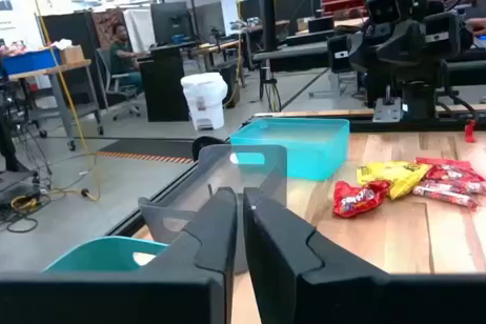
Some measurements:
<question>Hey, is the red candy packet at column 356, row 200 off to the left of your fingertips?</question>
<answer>No.</answer>
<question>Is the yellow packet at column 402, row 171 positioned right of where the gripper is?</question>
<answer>Yes.</answer>
